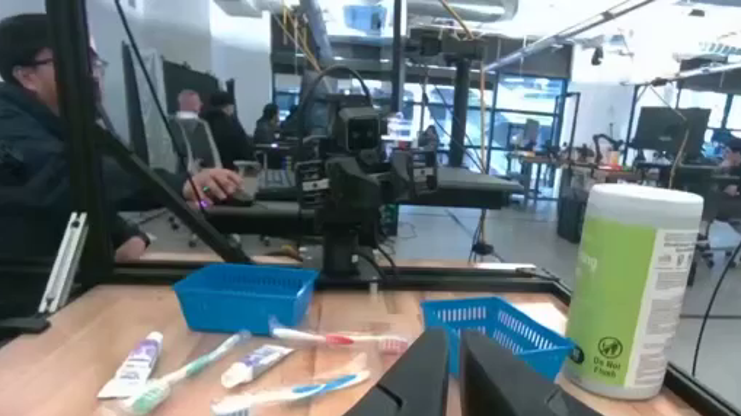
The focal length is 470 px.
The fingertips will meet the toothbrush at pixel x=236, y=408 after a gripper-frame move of 16.4 centimeters left, 20.0 centimeters down and 23.7 centimeters forward.
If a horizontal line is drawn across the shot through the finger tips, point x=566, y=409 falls below it.
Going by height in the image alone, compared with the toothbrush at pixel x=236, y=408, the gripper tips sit higher.
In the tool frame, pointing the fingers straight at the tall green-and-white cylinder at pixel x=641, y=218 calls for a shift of 19.9 centimeters right and 5.9 centimeters down.
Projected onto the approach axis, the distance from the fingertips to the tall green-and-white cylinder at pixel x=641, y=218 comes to 33.0 centimeters.
